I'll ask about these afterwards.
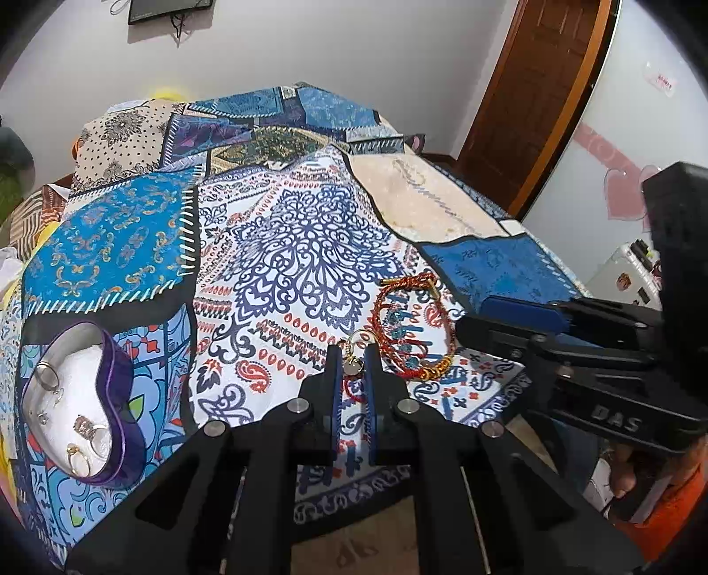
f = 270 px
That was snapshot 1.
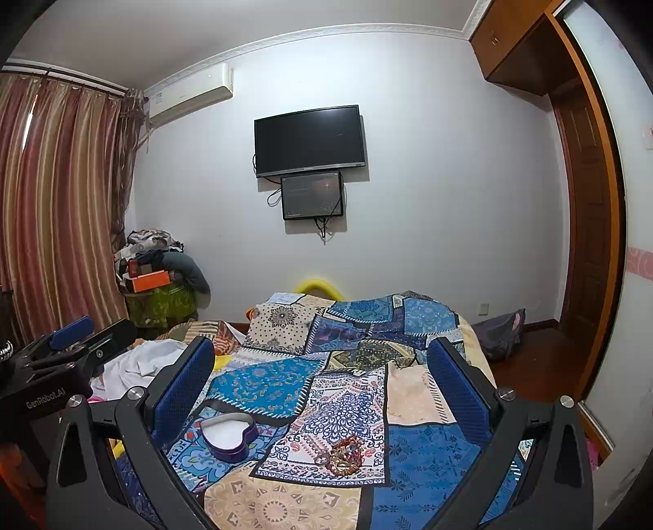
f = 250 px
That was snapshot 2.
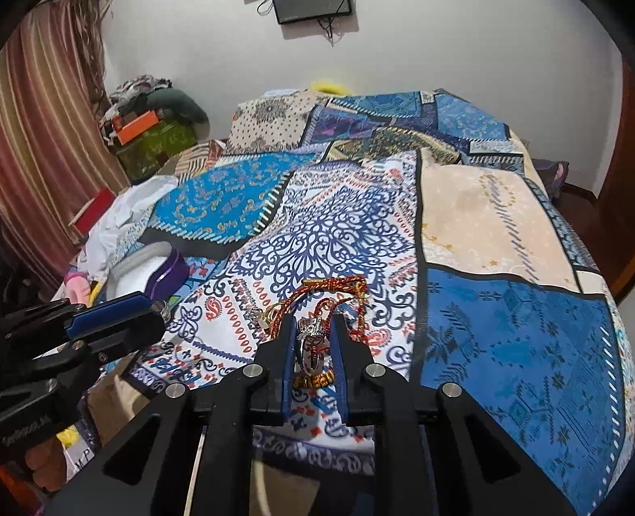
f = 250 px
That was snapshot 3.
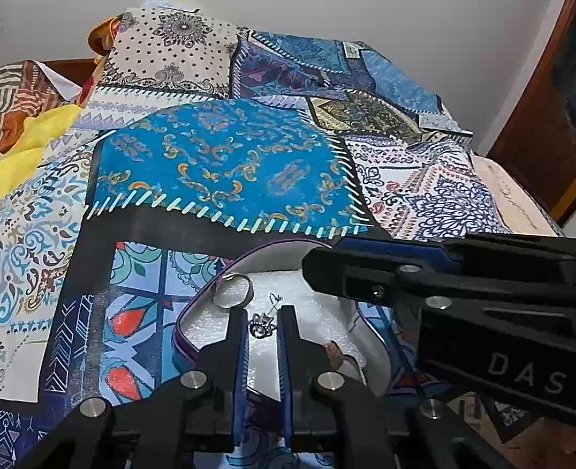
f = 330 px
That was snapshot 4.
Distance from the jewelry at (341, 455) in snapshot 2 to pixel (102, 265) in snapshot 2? About 79.8 inches
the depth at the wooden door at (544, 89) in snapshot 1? About 41.6 inches
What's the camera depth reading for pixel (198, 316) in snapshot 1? About 5.8 inches
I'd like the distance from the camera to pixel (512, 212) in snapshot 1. About 43.8 inches
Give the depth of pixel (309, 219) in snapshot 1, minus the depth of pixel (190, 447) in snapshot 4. 4.7 inches
